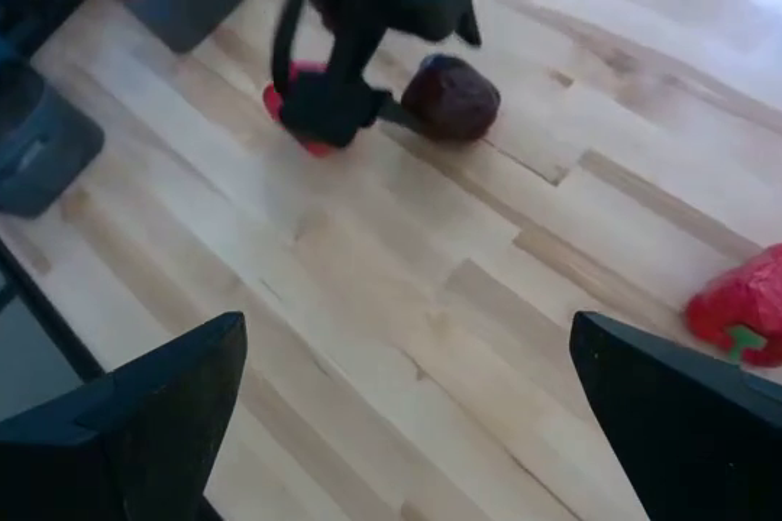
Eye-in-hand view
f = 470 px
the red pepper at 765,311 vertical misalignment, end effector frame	6.7 cm down
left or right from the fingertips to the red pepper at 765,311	right
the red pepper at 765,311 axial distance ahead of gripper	14.8 cm
